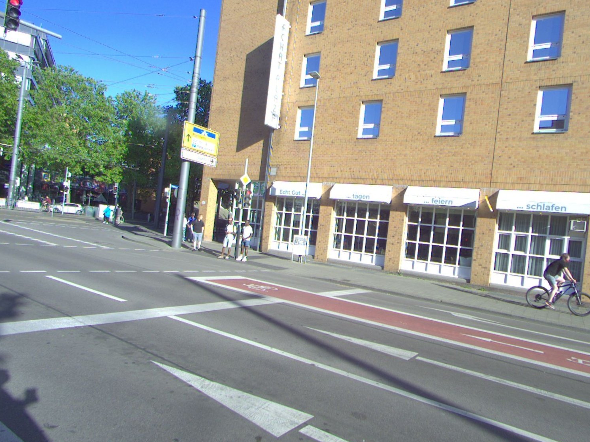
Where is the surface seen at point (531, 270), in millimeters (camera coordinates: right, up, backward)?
(9229, -1849, -14449)

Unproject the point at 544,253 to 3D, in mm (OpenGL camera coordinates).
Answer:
(11491, -1423, -17041)

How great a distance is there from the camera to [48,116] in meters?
58.1

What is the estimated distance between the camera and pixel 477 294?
13.6 metres

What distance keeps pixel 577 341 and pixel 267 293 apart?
7.20 meters

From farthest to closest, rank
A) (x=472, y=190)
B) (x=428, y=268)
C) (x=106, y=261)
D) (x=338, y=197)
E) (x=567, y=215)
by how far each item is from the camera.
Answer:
1. (x=338, y=197)
2. (x=428, y=268)
3. (x=472, y=190)
4. (x=567, y=215)
5. (x=106, y=261)

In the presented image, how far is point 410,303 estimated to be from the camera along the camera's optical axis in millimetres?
11063

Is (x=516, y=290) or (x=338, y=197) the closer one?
(x=516, y=290)

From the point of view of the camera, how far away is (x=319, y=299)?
9.70 m

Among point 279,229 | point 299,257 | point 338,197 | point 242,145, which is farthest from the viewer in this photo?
point 242,145

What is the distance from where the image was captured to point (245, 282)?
37.1ft

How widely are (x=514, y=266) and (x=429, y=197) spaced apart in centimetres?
432

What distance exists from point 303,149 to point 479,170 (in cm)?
914

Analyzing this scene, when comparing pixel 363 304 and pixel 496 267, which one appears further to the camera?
pixel 496 267

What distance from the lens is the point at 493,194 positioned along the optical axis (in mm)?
15200

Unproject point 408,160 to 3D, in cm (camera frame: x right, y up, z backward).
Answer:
(518, 266, -1750)

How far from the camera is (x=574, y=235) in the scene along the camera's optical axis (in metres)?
13.7

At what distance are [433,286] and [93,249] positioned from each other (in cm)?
1317

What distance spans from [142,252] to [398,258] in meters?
11.0

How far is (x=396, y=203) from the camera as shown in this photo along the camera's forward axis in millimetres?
17655

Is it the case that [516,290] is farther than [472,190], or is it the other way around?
[472,190]

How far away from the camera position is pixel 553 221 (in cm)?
1422

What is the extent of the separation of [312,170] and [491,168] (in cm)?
876
